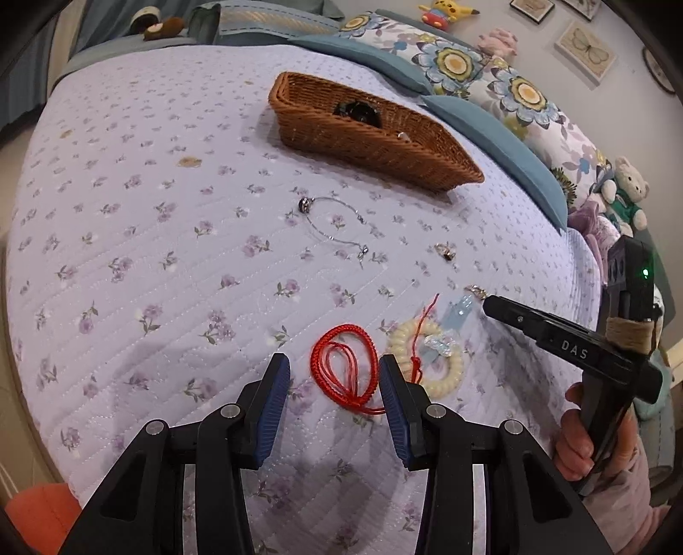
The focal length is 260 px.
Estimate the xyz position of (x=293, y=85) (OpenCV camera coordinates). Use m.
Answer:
(-0.063, -0.307, 0.298)

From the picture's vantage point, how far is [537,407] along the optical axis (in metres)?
0.18

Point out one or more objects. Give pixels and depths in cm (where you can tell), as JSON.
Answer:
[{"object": "black bracelet", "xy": [357, 112]}, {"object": "cream coil bracelet", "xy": [444, 376]}, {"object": "small gold charm", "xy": [445, 252], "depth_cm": 25.3}, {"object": "brown wicker basket", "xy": [427, 165], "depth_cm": 27.3}, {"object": "silver chain", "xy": [305, 205]}, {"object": "red cord bracelet", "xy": [345, 370]}]

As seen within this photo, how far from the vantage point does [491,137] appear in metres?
0.62

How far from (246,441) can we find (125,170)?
225mm

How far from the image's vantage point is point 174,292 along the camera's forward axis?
12.3cm

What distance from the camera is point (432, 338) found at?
6.27 inches

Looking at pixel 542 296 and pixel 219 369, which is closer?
pixel 219 369

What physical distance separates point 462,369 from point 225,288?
0.17 metres

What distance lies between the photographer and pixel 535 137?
0.63 metres

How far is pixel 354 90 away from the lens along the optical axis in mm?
323

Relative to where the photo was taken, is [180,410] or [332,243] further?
[332,243]

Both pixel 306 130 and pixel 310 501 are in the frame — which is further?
pixel 306 130

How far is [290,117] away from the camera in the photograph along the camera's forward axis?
8.44 inches

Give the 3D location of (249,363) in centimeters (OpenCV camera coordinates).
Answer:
(-4.2, 3.5, 12.1)

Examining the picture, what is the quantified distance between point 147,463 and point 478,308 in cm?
25.4

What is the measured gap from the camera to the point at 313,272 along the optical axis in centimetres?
17.0

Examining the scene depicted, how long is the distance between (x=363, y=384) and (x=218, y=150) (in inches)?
9.22
